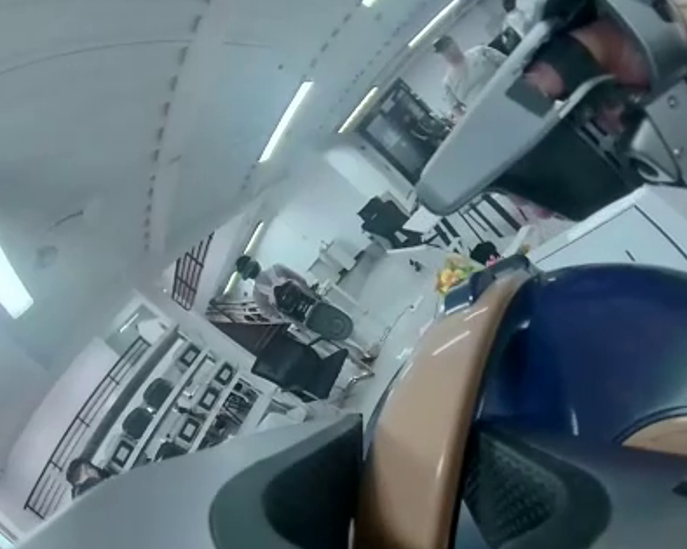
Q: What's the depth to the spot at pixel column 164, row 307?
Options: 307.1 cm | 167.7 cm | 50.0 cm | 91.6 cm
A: 307.1 cm
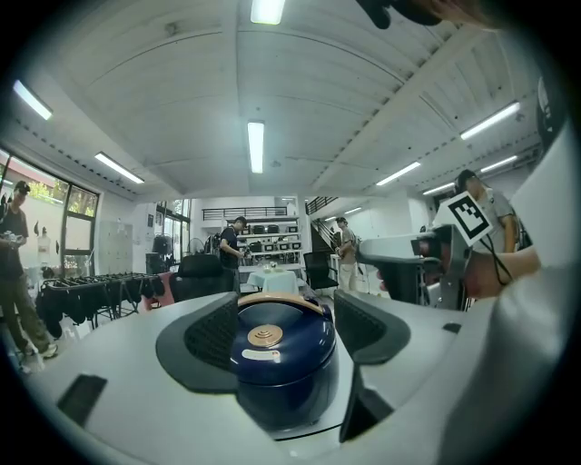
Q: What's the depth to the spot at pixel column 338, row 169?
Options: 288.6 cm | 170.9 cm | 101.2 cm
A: 288.6 cm
